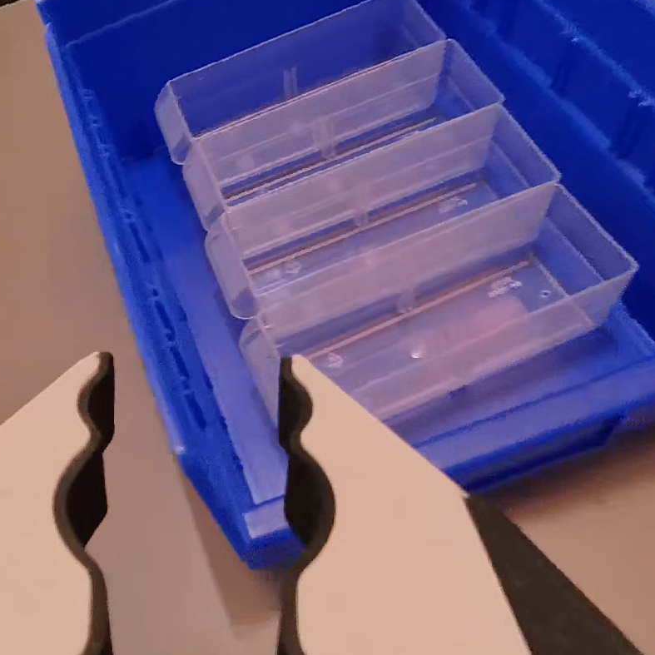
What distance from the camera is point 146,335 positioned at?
21.5cm

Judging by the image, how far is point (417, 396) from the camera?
1.020ft

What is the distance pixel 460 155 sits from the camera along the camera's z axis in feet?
1.212

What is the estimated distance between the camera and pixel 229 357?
1.087ft
